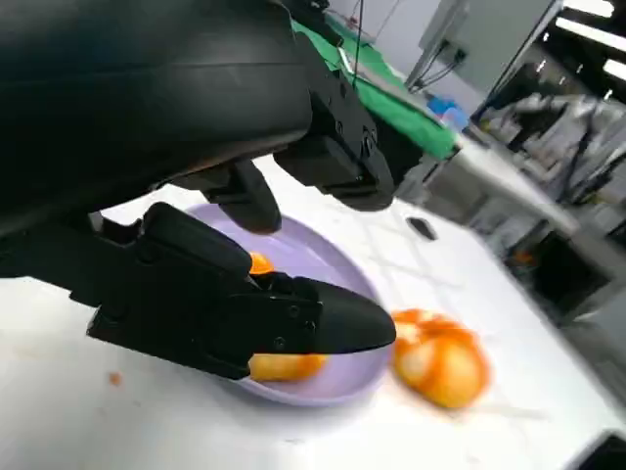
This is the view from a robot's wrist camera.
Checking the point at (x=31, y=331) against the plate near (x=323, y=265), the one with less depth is the point at (x=31, y=331).
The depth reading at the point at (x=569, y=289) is 2.29 m.
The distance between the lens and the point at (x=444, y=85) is 2.04 m.
